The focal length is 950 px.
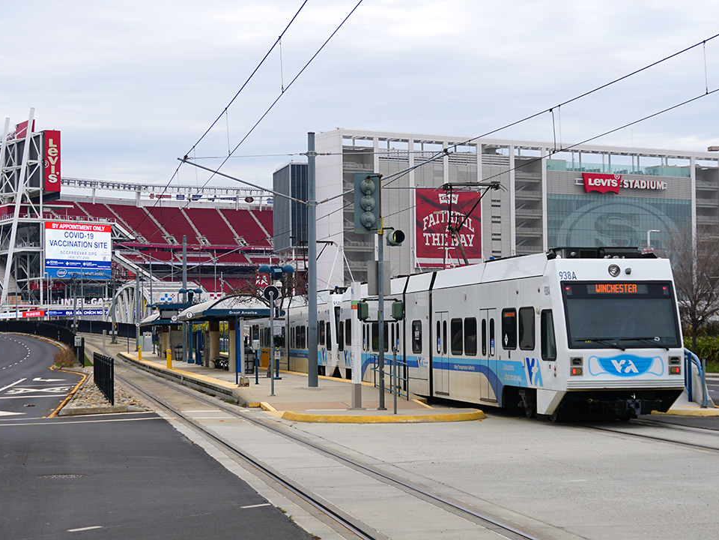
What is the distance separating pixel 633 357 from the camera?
56.1ft

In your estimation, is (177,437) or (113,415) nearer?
(177,437)

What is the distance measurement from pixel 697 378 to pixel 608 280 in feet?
17.8

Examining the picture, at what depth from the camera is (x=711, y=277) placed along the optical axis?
4742cm

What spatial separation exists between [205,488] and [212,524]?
221 cm

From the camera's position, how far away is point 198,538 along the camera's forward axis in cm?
807

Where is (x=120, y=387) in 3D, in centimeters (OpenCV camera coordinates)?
(-850, 417, 3387)

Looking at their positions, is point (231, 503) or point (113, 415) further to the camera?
point (113, 415)

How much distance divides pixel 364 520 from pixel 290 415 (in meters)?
11.5

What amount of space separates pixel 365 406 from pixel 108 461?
29.5 feet

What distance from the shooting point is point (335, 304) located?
35077 millimetres

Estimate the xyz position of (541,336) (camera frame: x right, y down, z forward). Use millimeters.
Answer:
(3389, 1232, 17597)

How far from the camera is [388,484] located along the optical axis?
1106 cm

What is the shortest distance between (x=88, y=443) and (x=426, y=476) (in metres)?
6.70

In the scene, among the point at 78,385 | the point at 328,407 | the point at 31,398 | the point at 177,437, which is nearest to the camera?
the point at 177,437

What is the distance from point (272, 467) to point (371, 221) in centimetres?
880

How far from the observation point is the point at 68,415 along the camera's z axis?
2231 cm

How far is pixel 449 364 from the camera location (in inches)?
850

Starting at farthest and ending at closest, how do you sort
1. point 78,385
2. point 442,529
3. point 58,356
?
point 58,356, point 78,385, point 442,529

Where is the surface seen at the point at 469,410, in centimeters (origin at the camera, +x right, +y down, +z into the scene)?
(232, 297, 2003)

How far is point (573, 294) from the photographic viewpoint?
17.3 m

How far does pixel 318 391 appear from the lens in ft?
85.4

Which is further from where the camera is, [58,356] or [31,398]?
[58,356]
